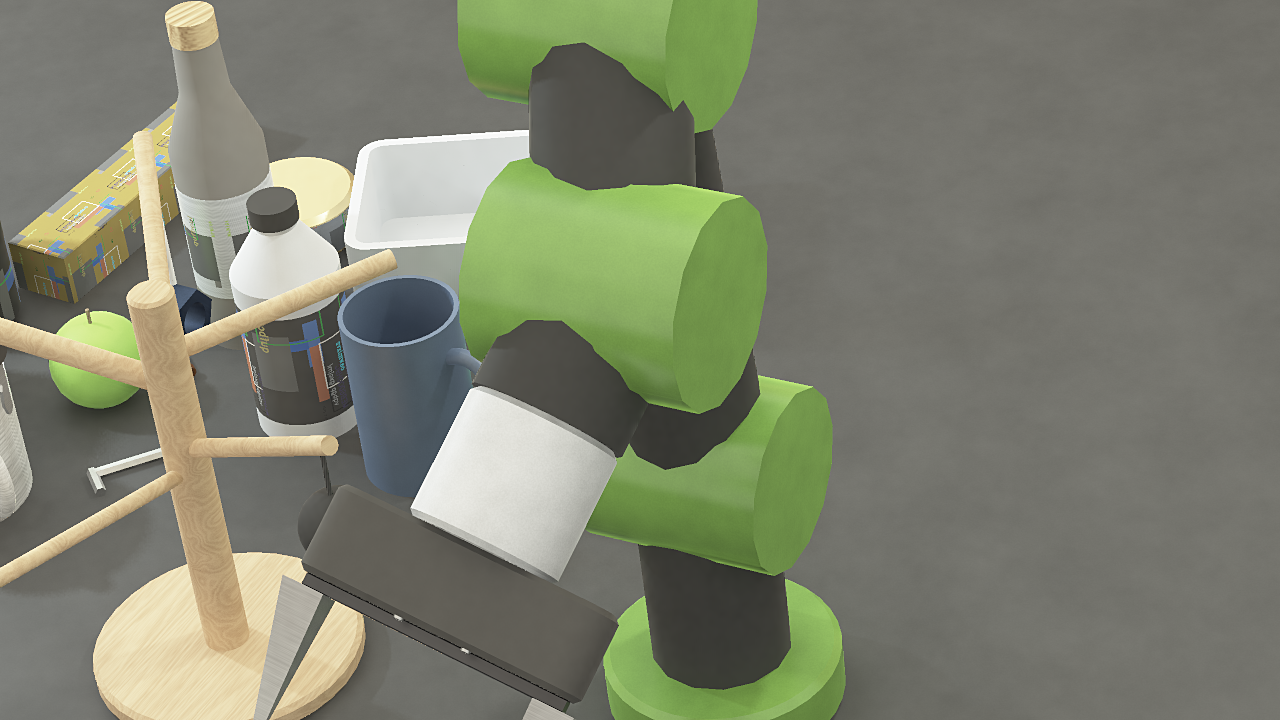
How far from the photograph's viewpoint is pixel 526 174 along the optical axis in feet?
5.42

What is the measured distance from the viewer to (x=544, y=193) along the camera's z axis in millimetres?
1637

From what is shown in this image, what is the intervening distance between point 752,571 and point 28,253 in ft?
2.19

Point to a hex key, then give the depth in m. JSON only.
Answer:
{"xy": [119, 468], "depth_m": 2.214}

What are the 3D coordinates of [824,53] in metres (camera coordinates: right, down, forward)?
(0.128, -0.213, 2.521)

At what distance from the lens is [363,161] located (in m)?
2.36

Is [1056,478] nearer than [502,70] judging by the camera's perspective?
No

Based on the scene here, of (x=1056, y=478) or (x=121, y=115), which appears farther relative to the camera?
(x=121, y=115)

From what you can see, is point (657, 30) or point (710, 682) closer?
point (657, 30)

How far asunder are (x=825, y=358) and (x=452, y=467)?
64.7cm

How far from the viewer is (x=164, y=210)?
2427 millimetres

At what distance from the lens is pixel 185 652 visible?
2052 millimetres

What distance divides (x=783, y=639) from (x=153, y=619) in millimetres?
376

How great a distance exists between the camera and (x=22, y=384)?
230.2cm

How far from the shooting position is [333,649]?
2041 millimetres

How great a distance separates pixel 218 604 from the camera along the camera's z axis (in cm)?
202.9

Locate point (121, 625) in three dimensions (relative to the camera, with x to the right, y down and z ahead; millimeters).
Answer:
(-297, 152, 2077)

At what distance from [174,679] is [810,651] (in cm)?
36.0
